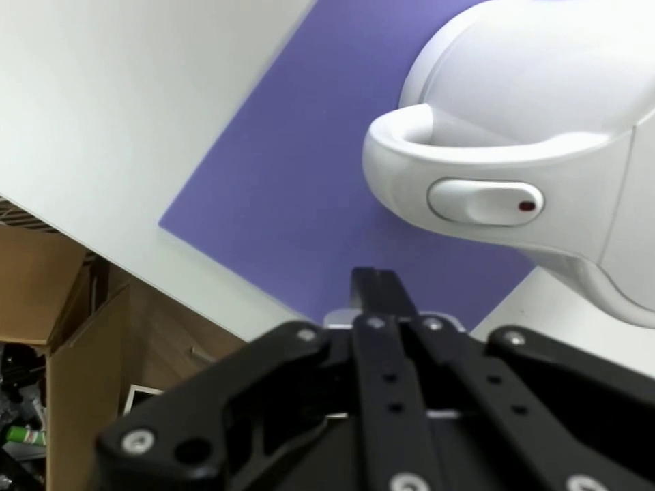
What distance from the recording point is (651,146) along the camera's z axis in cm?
17.6

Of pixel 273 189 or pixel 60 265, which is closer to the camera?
pixel 273 189

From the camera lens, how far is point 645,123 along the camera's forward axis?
173mm

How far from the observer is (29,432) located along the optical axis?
83.6cm

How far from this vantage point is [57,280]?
71.7 cm

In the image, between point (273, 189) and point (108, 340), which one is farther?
point (108, 340)

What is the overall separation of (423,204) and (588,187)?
0.055 m

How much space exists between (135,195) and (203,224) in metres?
0.049

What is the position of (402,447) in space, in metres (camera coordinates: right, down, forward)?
(0.011, 0.031, 0.078)

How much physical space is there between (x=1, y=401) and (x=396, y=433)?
895 millimetres

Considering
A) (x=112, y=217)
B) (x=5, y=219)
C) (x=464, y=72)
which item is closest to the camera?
(x=464, y=72)

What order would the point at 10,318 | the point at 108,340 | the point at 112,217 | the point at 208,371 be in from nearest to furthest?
the point at 208,371, the point at 112,217, the point at 10,318, the point at 108,340

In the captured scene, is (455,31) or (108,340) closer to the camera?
(455,31)

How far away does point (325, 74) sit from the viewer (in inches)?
12.47

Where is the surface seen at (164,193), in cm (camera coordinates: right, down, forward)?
(-10.9, -3.5, 32.8)

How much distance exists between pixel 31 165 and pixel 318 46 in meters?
0.195

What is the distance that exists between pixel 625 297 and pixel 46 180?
0.320 meters

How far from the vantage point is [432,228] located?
0.195 metres

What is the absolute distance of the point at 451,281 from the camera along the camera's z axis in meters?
0.401

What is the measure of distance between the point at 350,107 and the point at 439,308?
17.8cm

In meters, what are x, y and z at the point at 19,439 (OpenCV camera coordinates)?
(-0.532, 0.336, 0.822)

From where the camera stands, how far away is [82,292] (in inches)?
31.25

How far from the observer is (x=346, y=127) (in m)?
0.333
